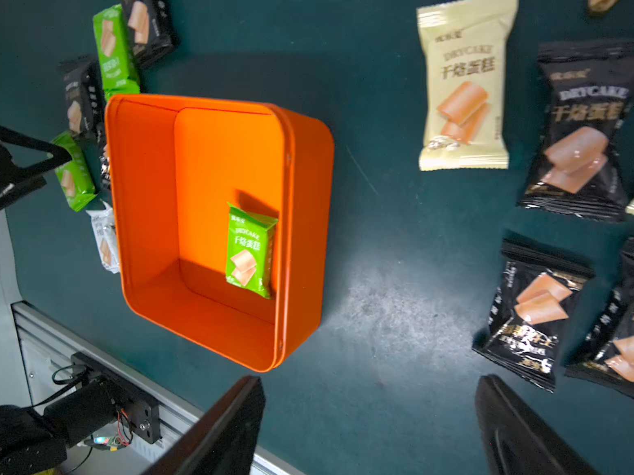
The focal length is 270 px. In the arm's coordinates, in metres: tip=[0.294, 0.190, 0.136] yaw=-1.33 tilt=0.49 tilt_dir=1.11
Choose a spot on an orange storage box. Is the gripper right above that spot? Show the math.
Orange storage box: at (302, 212)
Going straight down, the gripper lands at: (430, 285)
Gap right in the image ≈ -0.087 m
Gap up in the image ≈ 0.053 m
Image right, in the arm's axes = (cos(yaw), sin(yaw)) = (cos(-1.33), sin(-1.33)) = (0.238, -0.971)
Image up, in the arm's axes = (-sin(yaw), cos(yaw)) = (0.971, 0.238)
Move = gap right × image right + gap up × image up = -0.087 × (0.238, -0.971) + 0.053 × (0.971, 0.238) = (0.031, 0.097) m
Target = tip + move = (0.294, 0.190) + (0.031, 0.097) = (0.325, 0.287) m
Length of the move = √(0.031² + 0.097²) = 0.102 m
Lined up (within 0.02 m)? 0.102 ≥ 0.02, so no
